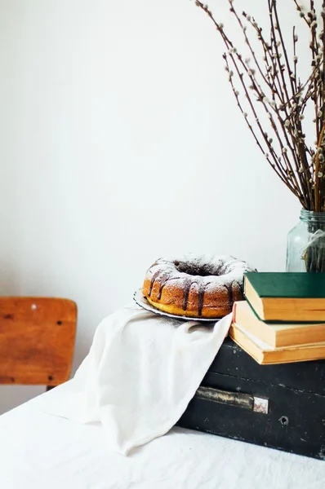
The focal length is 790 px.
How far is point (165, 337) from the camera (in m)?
1.617
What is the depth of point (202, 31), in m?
1.924
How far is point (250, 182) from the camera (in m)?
1.912
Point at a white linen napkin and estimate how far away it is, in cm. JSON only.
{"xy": [141, 375], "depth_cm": 161.8}
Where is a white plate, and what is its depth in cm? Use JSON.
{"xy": [159, 312], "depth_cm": 164.5}
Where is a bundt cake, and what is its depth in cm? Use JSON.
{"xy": [195, 285], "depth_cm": 161.1}
